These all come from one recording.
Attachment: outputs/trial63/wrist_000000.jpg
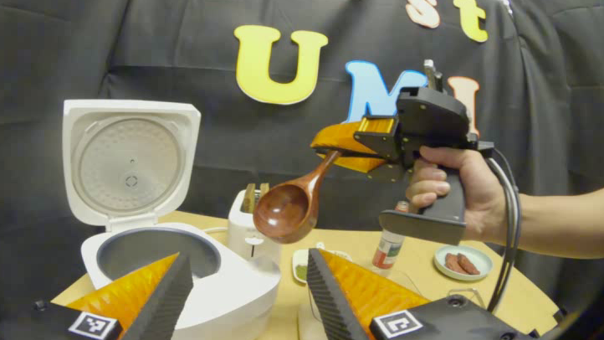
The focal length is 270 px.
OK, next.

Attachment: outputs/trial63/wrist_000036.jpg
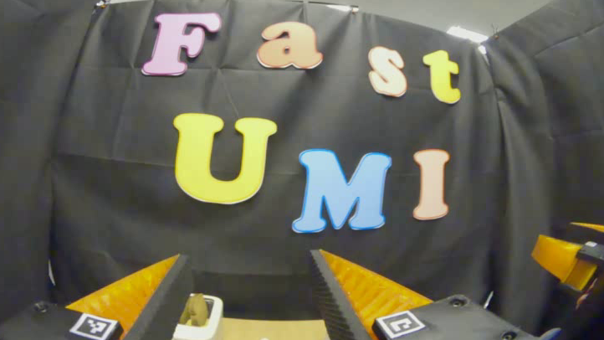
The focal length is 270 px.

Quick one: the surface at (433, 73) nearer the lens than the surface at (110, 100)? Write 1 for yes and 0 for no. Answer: 0
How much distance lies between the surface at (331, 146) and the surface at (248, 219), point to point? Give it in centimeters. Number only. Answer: 40.6
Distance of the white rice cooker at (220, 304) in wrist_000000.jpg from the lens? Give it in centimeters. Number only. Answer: 29.1
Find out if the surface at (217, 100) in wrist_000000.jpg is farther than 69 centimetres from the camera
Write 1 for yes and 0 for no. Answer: 1
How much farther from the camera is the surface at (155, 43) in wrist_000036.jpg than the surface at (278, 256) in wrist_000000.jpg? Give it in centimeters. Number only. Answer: 17.8
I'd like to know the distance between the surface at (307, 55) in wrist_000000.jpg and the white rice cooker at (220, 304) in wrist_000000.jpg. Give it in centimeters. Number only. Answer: 93.3
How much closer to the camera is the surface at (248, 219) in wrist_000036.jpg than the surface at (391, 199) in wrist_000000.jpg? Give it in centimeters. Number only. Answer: 17.1
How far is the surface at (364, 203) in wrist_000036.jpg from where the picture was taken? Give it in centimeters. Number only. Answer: 94.3
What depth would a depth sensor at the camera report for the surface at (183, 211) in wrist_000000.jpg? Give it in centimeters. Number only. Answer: 99.7
